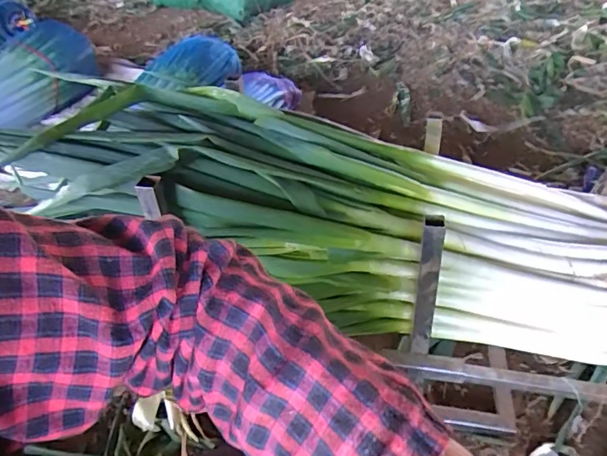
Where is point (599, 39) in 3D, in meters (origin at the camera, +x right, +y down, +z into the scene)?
(1.128, -0.719, 1.748)

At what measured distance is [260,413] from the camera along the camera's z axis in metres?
0.265

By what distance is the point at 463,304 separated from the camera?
25.95 inches

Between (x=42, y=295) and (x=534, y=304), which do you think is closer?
(x=42, y=295)

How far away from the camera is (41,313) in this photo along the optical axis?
0.241 meters

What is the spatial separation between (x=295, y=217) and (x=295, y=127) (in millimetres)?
137

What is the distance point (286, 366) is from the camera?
0.268 meters

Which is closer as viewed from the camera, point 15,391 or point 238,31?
point 15,391

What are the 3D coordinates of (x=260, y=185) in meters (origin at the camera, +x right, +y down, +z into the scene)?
(-0.056, -0.056, 0.621)

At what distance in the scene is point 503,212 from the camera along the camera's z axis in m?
0.674

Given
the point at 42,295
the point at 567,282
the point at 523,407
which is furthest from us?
the point at 523,407

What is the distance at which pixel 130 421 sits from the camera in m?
0.821

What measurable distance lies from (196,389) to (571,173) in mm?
1291

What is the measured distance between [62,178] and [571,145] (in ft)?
4.405

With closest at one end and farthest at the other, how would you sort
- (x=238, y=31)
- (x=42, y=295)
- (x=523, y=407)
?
(x=42, y=295)
(x=523, y=407)
(x=238, y=31)

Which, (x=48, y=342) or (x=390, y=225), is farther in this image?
(x=390, y=225)

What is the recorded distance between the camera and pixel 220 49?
5.083ft

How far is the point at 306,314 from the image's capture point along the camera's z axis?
0.971ft

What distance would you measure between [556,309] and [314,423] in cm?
51.0

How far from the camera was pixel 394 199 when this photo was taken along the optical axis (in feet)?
2.146

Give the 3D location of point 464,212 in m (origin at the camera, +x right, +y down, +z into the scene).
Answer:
(0.227, -0.022, 0.666)

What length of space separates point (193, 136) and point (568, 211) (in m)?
0.562

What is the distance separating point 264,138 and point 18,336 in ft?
1.536
